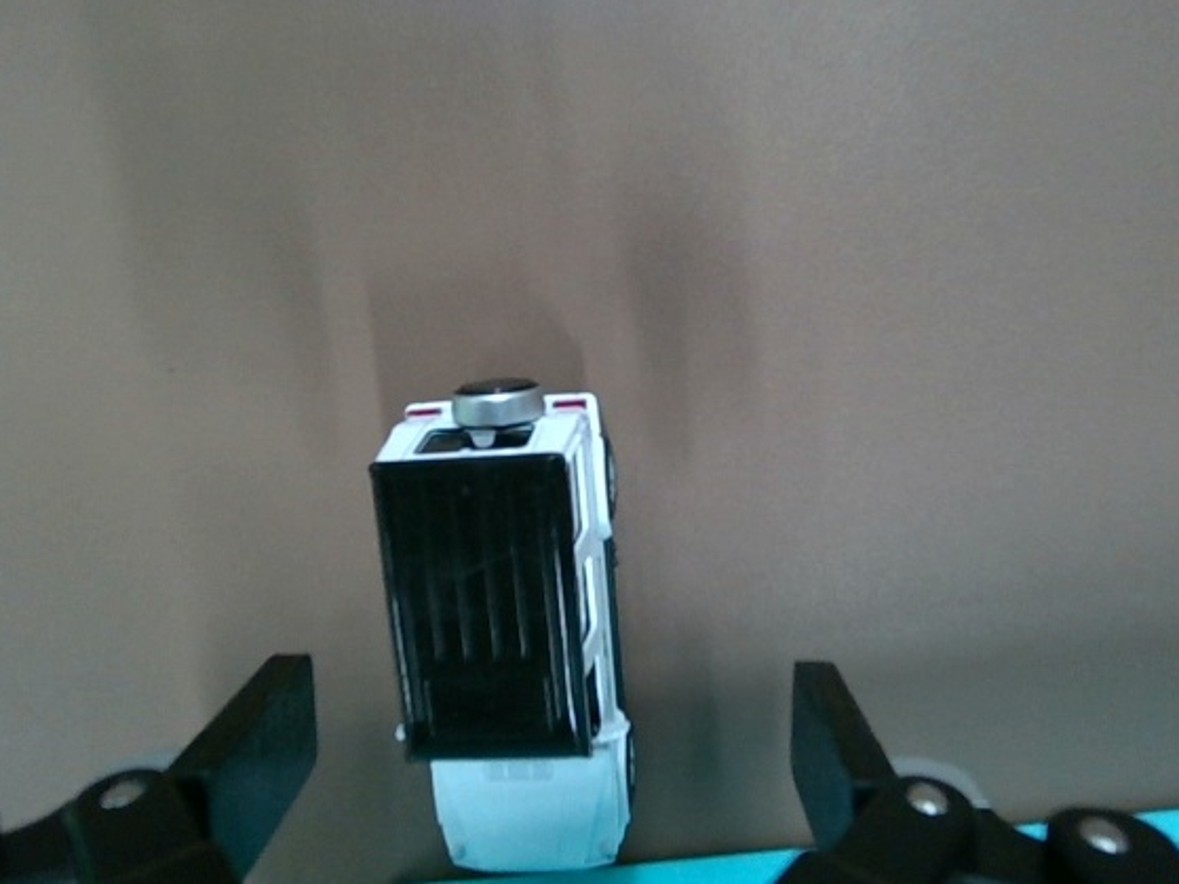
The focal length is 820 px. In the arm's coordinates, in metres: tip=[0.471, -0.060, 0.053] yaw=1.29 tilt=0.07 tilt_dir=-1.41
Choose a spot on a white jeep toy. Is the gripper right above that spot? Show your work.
White jeep toy: pixel (494, 473)
Spot straight below the gripper: (561, 676)
Offset right in the picture ≈ -0.012 m
Offset up in the picture ≈ 0.042 m
Picture right, in the arm's axes = (cos(yaw), sin(yaw)) = (cos(1.29), sin(1.29)) = (0.277, 0.961)
Picture up, in the arm's axes = (-sin(yaw), cos(yaw)) = (-0.961, 0.277)
Move = offset right × picture right + offset up × picture up = -0.012 × (0.277, 0.961) + 0.042 × (-0.961, 0.277) = (-0.044, 0.000) m
Goal = tip + move = (0.471, -0.060) + (-0.044, 0.000) = (0.427, -0.060) m
Length of the move = √((-0.044)² + 0.000²) = 0.044 m
Lined up (within 0.02 m)? 0.044 ≥ 0.02, so no
